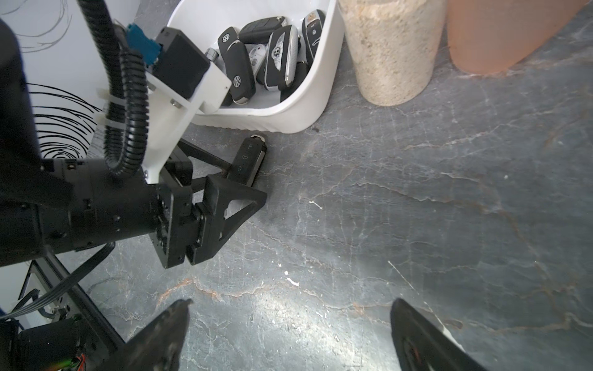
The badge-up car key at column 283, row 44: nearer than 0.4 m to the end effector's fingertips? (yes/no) yes
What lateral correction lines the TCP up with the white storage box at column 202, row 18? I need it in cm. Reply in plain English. The side offset from the fingertips to the white storage box at column 202, row 18 works out to 12.9 cm left.
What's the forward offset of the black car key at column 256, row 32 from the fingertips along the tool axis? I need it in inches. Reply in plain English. To be level with the black car key at column 256, row 32, the gripper must still advance 10.0 in.
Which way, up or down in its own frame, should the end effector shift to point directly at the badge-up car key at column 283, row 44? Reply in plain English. For pointing at the badge-up car key at column 283, row 44, the required vertical shift in gripper coordinates is up.
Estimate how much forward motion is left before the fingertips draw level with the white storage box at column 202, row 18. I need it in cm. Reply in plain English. The forward distance from the fingertips along the gripper's axis to the white storage box at column 202, row 18 is 30.1 cm.
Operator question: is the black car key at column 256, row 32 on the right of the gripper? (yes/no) no
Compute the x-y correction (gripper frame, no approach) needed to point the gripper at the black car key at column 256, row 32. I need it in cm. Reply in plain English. The sideways and vertical offset from the gripper's axis to the black car key at column 256, row 32 is 4.6 cm left and 13.1 cm up.
